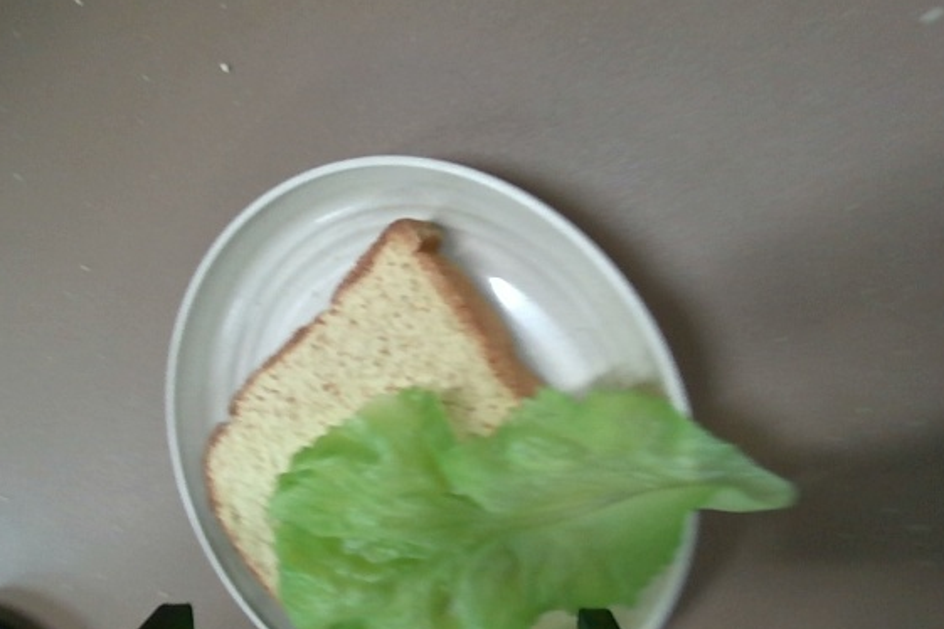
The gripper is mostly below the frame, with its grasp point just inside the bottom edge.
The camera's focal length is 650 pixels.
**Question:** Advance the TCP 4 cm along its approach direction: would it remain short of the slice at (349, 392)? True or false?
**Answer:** true

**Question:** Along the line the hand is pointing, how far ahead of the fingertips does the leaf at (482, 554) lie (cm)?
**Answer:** Estimated 3.4 cm.

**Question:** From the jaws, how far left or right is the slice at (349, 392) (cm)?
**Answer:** From here, 1.8 cm to the left.

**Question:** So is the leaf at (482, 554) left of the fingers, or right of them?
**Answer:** Right!

